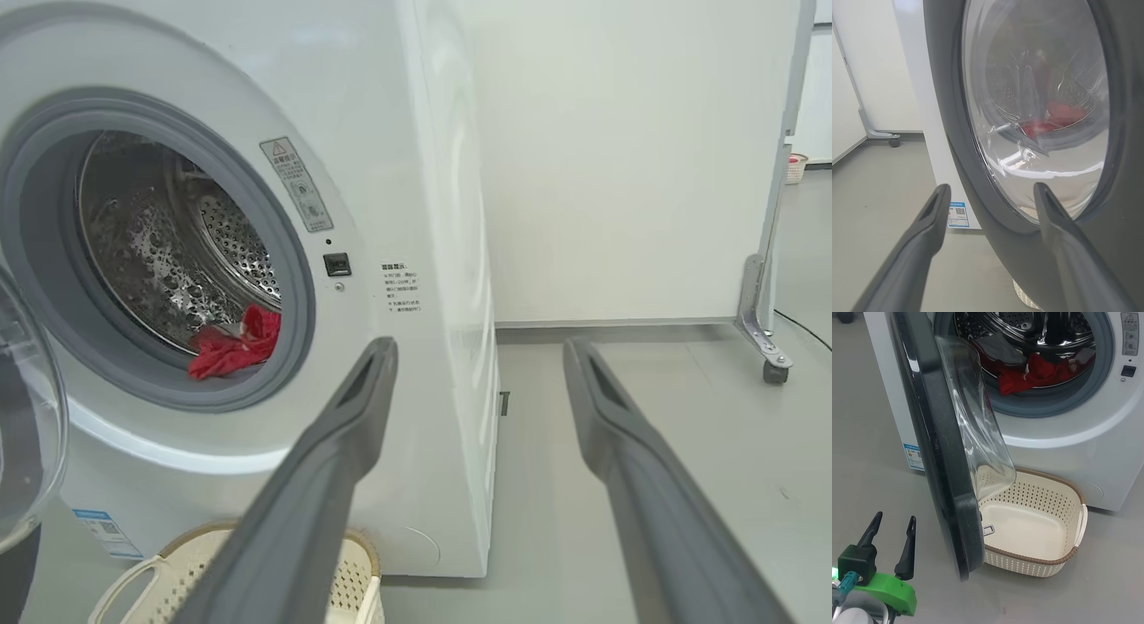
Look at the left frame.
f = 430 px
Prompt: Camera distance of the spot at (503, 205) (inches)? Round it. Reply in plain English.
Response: The z-distance from the camera to the spot at (503, 205) is 37 inches.

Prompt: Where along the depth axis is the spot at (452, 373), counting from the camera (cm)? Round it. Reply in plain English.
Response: Along the camera's viewing axis, the spot at (452, 373) is 39 centimetres out.

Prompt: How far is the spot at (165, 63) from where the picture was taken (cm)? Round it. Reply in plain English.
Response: The camera sees the spot at (165, 63) at a depth of 34 centimetres.

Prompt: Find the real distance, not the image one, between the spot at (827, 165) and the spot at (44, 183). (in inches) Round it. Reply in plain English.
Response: The vector from the spot at (827, 165) to the spot at (44, 183) has a length of 153 inches.

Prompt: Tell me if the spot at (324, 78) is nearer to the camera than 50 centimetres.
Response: Yes

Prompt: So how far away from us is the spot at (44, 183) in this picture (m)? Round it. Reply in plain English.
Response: The spot at (44, 183) appears at a camera distance of 0.45 metres.

